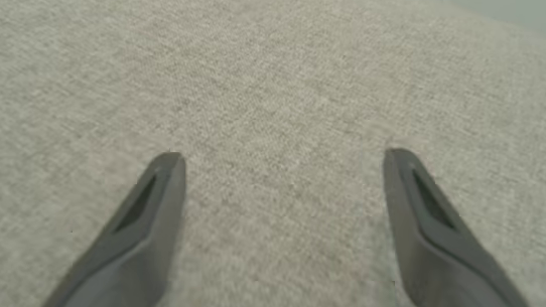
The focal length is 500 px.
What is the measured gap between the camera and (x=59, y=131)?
120mm

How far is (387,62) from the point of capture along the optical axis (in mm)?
168

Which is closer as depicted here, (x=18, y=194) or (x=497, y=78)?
(x=18, y=194)

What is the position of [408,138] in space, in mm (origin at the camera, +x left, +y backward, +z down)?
(-37, -138, -4)

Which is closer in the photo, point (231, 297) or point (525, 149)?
point (231, 297)

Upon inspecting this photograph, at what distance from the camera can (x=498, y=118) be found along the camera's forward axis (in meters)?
0.153

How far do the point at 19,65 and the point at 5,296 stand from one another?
0.238 ft

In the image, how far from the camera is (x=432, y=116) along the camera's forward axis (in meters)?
0.148

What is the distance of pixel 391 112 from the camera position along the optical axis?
5.75 inches

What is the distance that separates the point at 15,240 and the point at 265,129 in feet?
0.210

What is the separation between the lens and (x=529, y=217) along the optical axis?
0.403ft

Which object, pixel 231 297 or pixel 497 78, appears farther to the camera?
pixel 497 78

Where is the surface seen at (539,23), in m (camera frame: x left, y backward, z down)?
(-0.284, -0.523, -0.138)

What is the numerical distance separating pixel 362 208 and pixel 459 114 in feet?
0.183

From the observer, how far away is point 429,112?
150mm

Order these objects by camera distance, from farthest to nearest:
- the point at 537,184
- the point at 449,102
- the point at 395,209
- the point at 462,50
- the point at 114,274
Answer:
1. the point at 462,50
2. the point at 449,102
3. the point at 537,184
4. the point at 395,209
5. the point at 114,274

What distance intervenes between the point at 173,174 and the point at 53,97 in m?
0.052

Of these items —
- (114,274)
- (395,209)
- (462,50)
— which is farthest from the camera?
(462,50)

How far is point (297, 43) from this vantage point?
0.550ft

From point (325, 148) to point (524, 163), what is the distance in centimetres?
5.6

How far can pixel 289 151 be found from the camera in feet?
0.415

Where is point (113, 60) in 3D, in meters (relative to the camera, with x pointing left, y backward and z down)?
(0.047, -0.144, -0.027)
